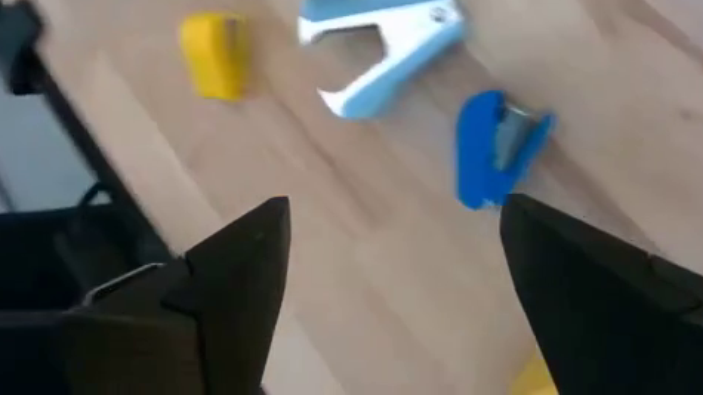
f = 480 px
- In the camera's view, which way would the small blue stapler seen at column 498, row 144 need to slide to line up with the small yellow stapler seen at column 215, row 52: right or left?
= left
- If this photo were printed as a transparency, would the small blue stapler seen at column 498, row 144 appear on the left or right when viewed face-up?
= right
- Suppose the picture is drawn on a screen starting at its top row. Which shows up first, the small blue stapler seen at column 498, row 144 or the small yellow stapler seen at column 215, row 52?
= the small yellow stapler
